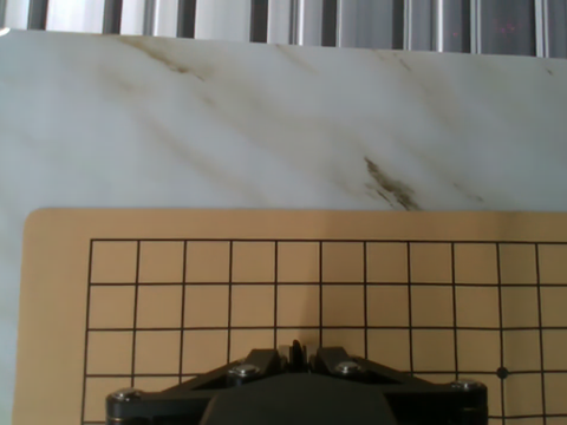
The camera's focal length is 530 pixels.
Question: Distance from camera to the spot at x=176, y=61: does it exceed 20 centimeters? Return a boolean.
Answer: true

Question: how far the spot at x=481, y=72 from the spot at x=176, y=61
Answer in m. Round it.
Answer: About 0.17 meters, straight-line.

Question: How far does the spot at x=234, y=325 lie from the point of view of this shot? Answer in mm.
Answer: Its depth is about 275 millimeters.

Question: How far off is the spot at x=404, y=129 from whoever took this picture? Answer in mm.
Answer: Approximately 290 millimeters.

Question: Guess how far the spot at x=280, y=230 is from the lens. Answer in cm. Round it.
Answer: Around 28 centimeters.

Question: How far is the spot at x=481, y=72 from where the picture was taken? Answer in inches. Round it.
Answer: About 12 inches from the camera.

